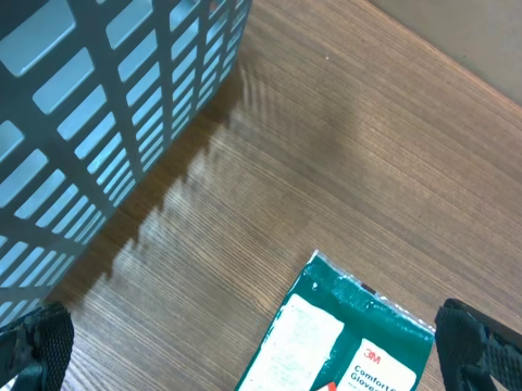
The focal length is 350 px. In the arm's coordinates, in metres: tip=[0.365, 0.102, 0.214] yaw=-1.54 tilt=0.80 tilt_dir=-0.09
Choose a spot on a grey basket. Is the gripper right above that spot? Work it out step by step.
Grey basket: pixel (61, 86)
Going straight down, the gripper lands at: (221, 318)
Error right in the picture ≈ -0.070 m
Error up in the picture ≈ 0.079 m
Picture right, in the arm's axes = (cos(yaw), sin(yaw)) = (cos(-1.54), sin(-1.54)) = (0.031, -1.000)
Picture up, in the arm's axes = (-sin(yaw), cos(yaw)) = (1.000, 0.031)
Move = error right × picture right + error up × picture up = -0.070 × (0.031, -1.000) + 0.079 × (1.000, 0.031) = (0.077, 0.072) m
New position = tip + move = (0.365, 0.102) + (0.077, 0.072) = (0.442, 0.174) m
Length of the move = √(0.077² + 0.072²) = 0.105 m
Lined up (within 0.02 m)? 0.105 ≥ 0.02, so no
